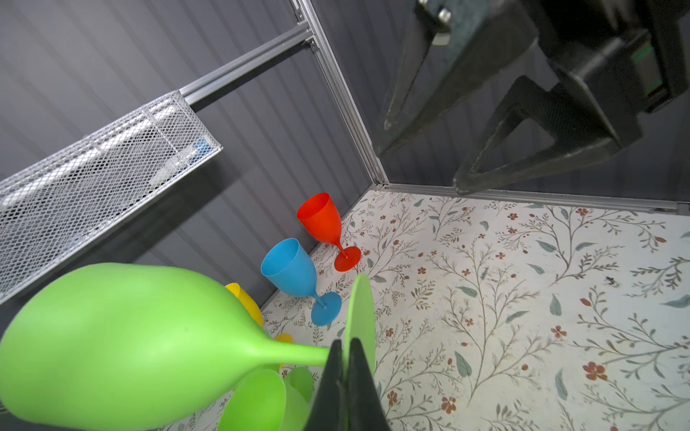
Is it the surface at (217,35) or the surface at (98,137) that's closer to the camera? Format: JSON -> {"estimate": "surface at (98,137)"}
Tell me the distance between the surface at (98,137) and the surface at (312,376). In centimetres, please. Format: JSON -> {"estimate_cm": 52.8}
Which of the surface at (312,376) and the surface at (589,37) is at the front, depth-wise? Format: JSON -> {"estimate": "surface at (589,37)"}
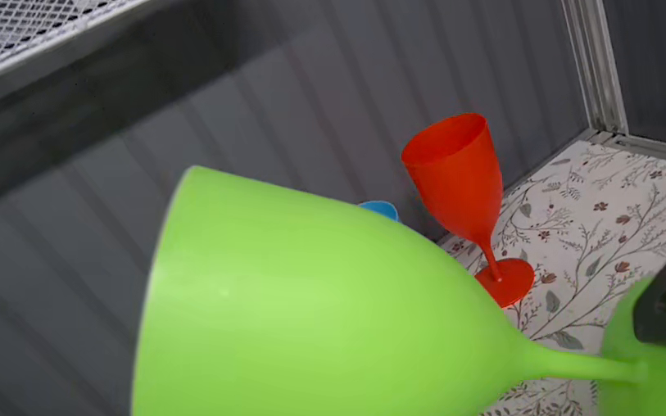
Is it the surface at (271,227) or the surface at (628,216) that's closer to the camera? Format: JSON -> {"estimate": "surface at (271,227)"}
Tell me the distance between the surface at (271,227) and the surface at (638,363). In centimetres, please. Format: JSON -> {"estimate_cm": 13.9}
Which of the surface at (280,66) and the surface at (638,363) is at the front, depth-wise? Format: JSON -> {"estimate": "surface at (638,363)"}
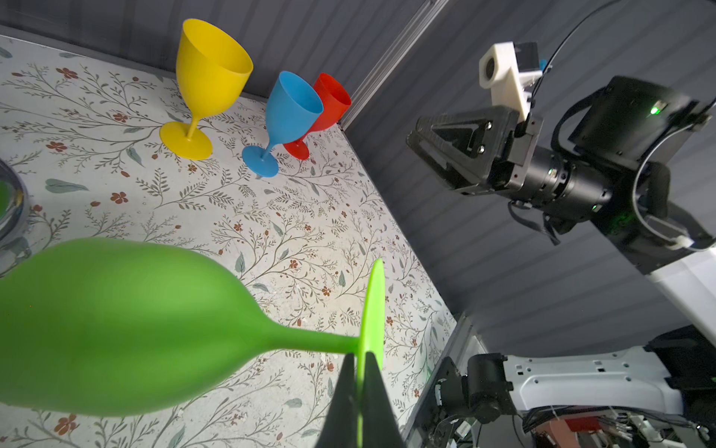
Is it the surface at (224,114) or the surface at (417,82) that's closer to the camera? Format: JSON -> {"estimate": "surface at (224,114)"}
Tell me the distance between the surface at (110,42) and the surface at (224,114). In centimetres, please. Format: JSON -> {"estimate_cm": 18.2}
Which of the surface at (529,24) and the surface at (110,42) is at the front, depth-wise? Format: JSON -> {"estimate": "surface at (110,42)"}
